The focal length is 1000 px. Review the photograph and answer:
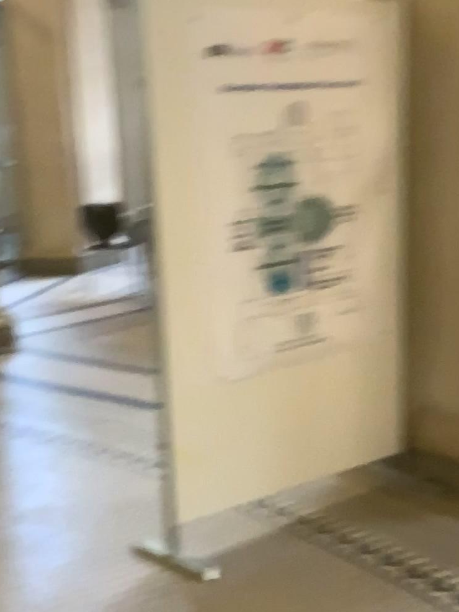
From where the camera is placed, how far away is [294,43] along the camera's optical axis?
142 inches

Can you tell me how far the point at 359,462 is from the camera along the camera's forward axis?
4096 mm

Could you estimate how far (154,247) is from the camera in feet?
11.5

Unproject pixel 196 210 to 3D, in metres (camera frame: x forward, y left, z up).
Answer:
(3.45, 0.11, 0.32)

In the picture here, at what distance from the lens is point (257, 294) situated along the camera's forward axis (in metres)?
3.62

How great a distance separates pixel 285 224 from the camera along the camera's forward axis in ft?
12.0

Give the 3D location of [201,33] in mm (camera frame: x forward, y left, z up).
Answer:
(3370, 90, 881)

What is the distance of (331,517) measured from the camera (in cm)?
388

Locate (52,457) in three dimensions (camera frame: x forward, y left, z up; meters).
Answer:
(4.74, 0.84, -0.72)

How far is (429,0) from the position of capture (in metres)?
4.08

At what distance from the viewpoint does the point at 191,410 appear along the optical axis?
347 centimetres

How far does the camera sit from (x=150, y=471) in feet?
14.7
